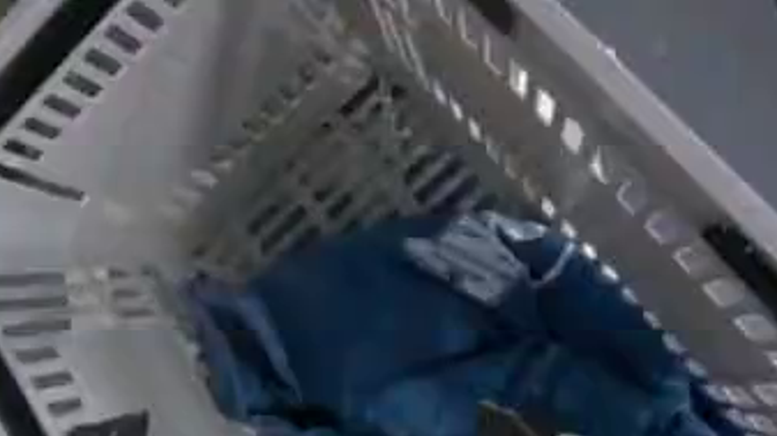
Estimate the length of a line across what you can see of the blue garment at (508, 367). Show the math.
True size ≈ 45.7 cm
Opposite edges: (193, 282), (736, 429)
Apparent size = √((736 - 193)² + (429 - 282)²) = 563 px
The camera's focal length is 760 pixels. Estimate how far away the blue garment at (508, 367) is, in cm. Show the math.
Distance = focal length · true size / apparent size = 760 · 45.7 / 563 = 61.7 cm
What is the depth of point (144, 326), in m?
0.69
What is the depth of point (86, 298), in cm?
64.4
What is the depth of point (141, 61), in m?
0.53
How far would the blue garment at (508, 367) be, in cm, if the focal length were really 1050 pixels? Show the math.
Distance = focal length · true size / apparent size = 1050 · 45.7 / 563 = 85.2 cm
